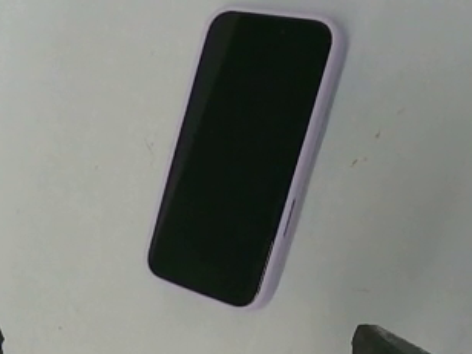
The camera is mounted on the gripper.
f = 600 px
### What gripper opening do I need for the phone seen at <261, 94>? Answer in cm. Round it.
about 7 cm

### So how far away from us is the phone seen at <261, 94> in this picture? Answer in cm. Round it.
about 30 cm

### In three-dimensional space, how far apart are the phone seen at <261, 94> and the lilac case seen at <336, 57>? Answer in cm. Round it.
about 4 cm

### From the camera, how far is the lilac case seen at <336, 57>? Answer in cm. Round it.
about 28 cm

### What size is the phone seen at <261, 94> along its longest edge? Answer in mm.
about 145 mm

